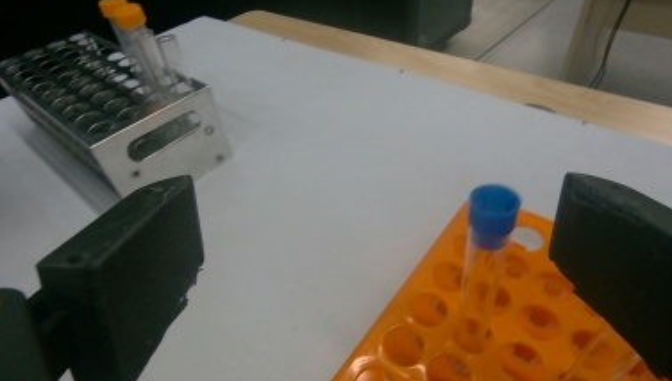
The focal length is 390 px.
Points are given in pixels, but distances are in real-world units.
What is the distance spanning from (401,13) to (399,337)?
1561mm

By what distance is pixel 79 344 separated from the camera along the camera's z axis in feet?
0.205

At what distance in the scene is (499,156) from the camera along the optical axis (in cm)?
33.0

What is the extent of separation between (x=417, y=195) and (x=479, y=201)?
0.583 feet

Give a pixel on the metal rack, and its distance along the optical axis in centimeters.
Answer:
(113, 106), 31.6 centimeters

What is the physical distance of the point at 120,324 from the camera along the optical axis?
0.210 feet

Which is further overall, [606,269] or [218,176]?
[218,176]

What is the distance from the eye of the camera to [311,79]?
0.463 meters

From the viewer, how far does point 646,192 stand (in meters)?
0.281

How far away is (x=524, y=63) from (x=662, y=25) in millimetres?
663

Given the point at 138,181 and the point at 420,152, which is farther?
the point at 420,152

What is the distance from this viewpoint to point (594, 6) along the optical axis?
1.244 m

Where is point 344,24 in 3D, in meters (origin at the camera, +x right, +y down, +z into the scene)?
(0.028, -0.565, 1.324)

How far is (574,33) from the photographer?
52.49 inches

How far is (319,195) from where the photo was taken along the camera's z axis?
31.9 cm

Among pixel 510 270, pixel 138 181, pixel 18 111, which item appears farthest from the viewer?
pixel 18 111

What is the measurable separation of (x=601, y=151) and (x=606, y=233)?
304mm

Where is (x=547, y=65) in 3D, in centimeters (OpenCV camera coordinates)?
(98.5, -58.2, 177.2)
